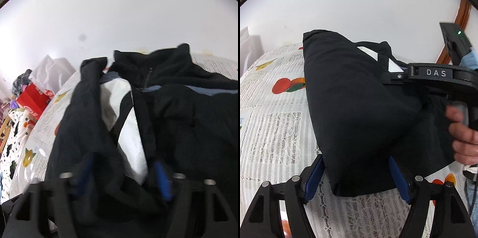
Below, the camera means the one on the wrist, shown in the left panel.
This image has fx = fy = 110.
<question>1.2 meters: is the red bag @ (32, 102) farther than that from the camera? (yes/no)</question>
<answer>no</answer>
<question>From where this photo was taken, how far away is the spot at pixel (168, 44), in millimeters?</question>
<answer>approx. 293 millimeters</answer>
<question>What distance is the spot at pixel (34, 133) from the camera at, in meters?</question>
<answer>approx. 0.34 meters</answer>
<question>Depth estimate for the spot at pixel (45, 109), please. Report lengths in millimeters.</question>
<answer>approx. 399 millimeters</answer>
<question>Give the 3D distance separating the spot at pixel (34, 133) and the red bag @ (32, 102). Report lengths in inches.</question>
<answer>approx. 15 inches</answer>
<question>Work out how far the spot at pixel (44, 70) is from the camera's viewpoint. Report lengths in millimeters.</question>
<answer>approx. 468 millimeters</answer>
